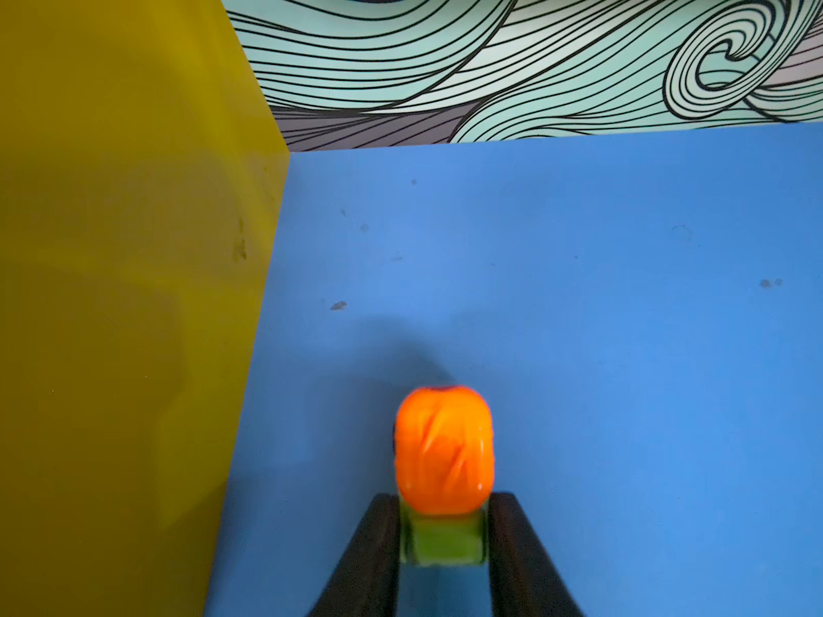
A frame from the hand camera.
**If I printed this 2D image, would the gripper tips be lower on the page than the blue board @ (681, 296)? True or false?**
True

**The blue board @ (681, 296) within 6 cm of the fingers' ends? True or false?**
False

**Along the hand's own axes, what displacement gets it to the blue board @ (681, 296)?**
10.0 cm to the right, 2.8 cm up, 7.1 cm forward

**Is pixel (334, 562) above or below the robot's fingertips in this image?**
Below

